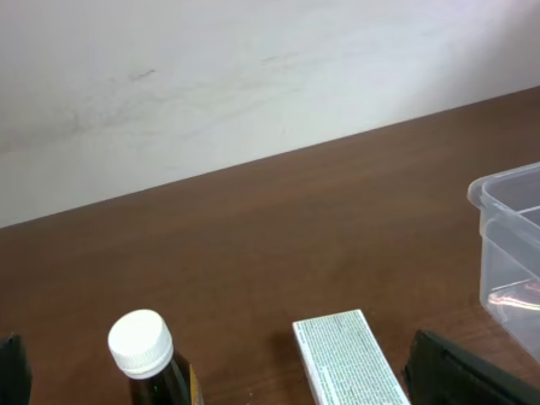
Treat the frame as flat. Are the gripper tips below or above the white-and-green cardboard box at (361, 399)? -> above
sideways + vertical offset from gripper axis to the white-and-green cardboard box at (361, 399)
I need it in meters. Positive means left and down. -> [-0.083, 0.126]
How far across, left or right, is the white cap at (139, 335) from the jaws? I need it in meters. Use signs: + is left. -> 0.036
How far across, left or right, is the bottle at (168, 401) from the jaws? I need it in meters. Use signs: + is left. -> 0.025
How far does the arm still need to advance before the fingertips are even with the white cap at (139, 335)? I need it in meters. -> 0.062
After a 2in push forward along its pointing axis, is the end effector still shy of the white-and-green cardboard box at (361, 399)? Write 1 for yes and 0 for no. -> 1
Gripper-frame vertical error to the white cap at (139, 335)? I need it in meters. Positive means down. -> 0.052
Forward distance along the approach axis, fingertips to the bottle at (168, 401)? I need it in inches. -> 2.3
